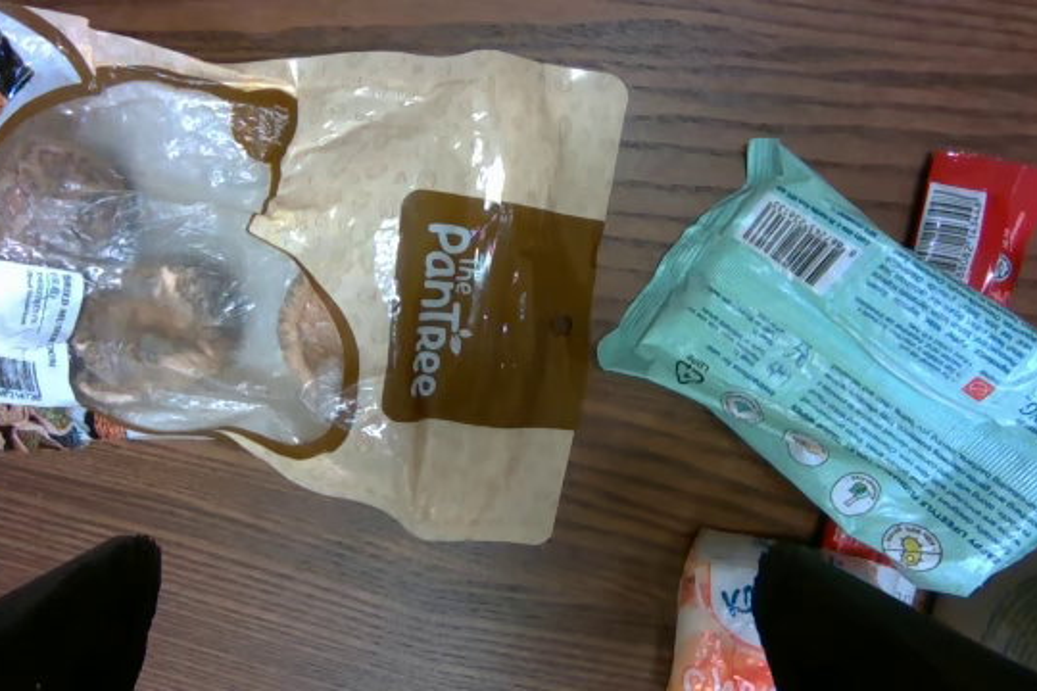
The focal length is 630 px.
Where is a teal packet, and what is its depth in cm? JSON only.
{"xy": [897, 392], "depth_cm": 16.5}
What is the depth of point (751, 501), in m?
0.21
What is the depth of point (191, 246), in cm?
19.8
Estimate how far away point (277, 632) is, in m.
0.24
